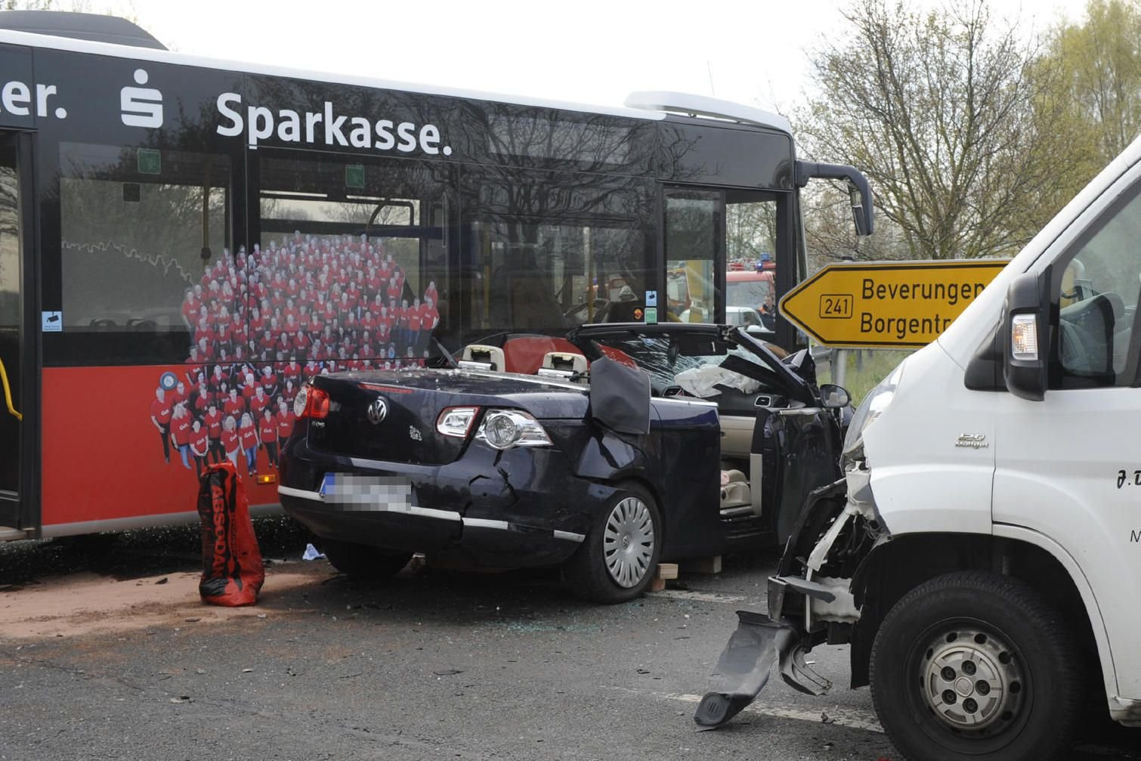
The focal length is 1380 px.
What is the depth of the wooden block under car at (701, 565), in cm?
868.0
